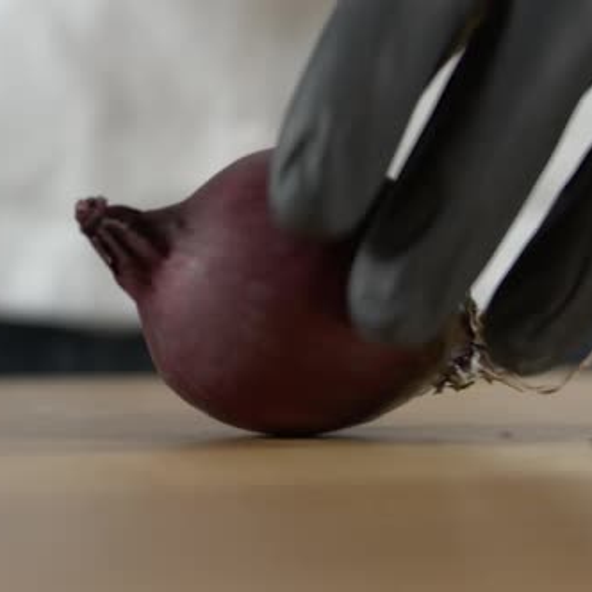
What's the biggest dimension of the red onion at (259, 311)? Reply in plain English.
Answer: I'd put the red onion at (259, 311) at 92 millimetres.
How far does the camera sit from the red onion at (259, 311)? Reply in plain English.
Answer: Looks like 464 millimetres.
